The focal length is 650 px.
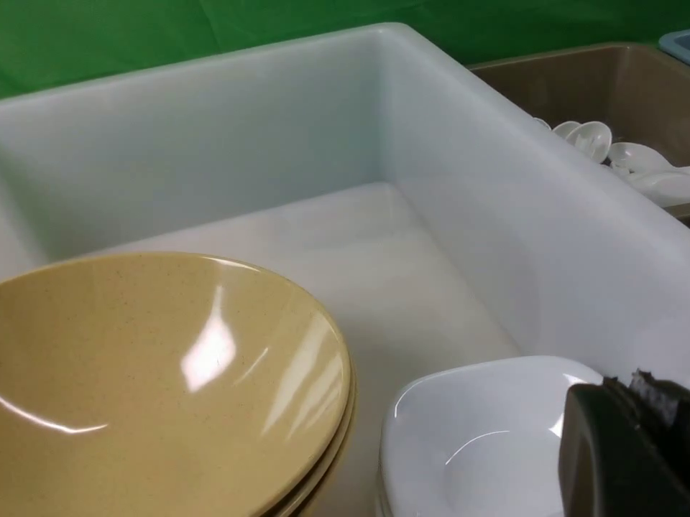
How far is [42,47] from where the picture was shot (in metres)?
0.593

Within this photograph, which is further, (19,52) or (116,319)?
(19,52)

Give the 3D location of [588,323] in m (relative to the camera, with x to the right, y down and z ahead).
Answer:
(0.132, 0.035, 0.346)

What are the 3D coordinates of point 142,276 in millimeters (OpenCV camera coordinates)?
(-122, 11, 400)

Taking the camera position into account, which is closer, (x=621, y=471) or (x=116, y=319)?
(x=621, y=471)

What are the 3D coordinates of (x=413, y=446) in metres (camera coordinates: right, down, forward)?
(0.034, 0.092, 0.316)

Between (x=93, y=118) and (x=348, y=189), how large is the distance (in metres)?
0.237

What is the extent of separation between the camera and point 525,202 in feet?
1.263

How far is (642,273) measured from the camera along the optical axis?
293 mm

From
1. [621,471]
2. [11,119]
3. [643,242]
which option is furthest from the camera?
[11,119]

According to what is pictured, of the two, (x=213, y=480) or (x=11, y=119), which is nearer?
(x=213, y=480)

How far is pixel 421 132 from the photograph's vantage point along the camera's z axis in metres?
0.532

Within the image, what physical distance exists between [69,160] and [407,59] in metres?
0.301

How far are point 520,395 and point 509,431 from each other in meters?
0.020

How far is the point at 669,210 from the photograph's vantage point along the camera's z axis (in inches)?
16.36

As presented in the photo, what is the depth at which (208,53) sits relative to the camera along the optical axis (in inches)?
24.38

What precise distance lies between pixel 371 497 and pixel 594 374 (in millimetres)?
142

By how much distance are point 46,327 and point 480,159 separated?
286mm

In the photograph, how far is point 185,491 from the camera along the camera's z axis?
1.122 feet

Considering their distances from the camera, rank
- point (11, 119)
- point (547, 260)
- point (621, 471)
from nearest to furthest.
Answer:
point (621, 471)
point (547, 260)
point (11, 119)

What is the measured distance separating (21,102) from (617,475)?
0.572 m

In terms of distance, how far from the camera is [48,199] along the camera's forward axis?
23.10 inches

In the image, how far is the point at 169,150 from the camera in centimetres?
58.8
